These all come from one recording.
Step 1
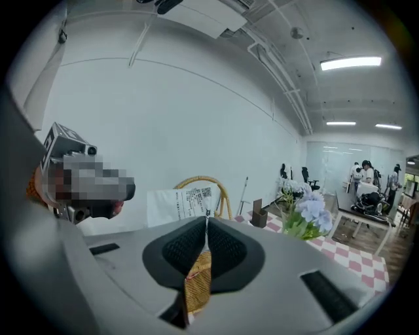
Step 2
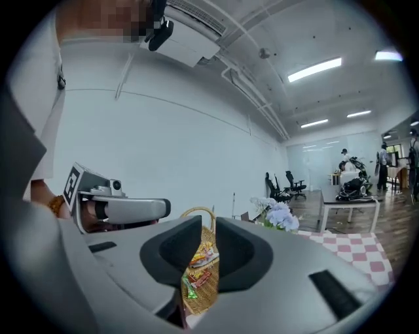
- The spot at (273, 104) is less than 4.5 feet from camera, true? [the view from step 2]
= no
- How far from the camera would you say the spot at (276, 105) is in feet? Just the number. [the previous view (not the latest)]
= 6.0
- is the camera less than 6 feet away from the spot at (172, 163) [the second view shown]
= yes
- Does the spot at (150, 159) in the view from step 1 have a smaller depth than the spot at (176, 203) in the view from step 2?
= yes
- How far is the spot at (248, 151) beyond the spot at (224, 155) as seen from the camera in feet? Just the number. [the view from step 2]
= 1.6
